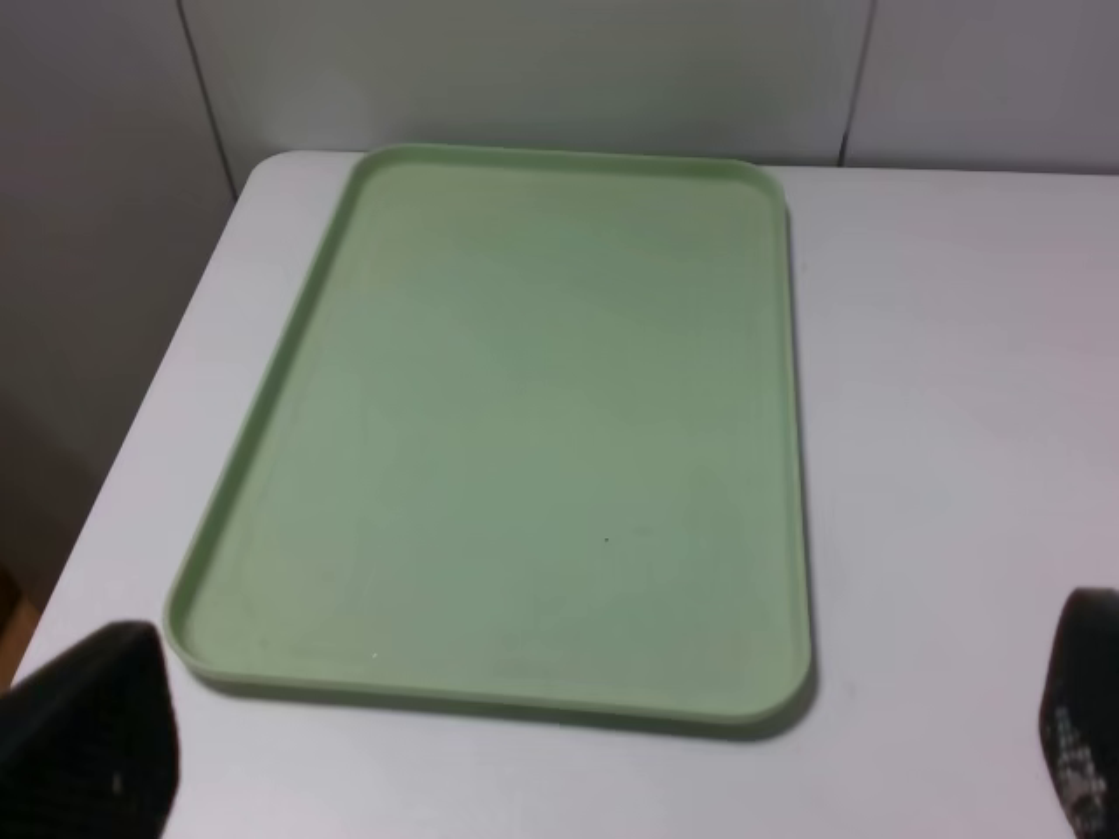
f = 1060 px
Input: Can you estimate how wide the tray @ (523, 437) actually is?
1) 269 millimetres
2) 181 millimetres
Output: 1)
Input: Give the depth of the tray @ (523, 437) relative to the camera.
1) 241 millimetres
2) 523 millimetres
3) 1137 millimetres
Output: 2)
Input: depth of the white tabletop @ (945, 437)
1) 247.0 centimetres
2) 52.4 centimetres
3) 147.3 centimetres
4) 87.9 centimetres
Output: 2)
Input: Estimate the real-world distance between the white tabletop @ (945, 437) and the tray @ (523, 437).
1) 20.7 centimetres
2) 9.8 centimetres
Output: 1)
